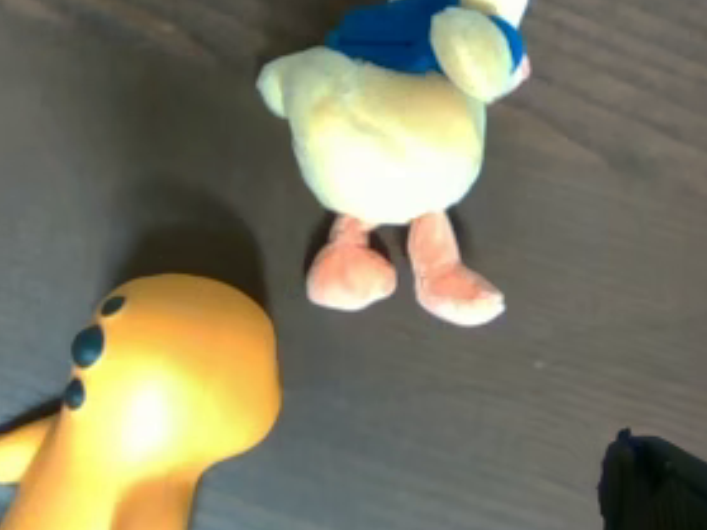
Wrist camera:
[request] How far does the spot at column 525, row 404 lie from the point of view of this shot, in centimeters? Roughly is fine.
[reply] 33 centimeters.
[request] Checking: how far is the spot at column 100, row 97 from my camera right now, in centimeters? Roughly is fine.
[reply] 30 centimeters.
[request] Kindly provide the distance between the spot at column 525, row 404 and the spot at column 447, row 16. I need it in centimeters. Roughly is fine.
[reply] 15 centimeters.
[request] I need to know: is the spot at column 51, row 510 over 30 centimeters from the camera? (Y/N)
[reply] N.
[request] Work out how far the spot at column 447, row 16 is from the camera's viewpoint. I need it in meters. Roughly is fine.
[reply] 0.26 meters.
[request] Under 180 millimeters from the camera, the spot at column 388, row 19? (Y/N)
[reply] N.
